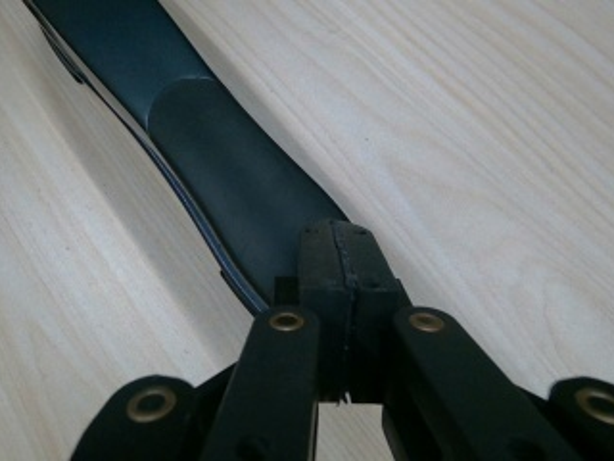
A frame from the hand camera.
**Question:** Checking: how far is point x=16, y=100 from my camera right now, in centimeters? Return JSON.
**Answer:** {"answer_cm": 21.5}

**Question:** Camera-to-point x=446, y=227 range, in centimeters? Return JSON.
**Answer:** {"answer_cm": 19.4}

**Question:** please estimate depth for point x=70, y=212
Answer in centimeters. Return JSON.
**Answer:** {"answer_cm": 19.8}

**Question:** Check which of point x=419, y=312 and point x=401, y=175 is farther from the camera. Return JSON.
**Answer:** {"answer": "point x=401, y=175"}

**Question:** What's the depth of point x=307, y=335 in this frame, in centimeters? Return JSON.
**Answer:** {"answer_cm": 7.0}

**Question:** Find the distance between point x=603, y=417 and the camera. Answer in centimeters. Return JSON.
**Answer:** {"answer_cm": 5.7}

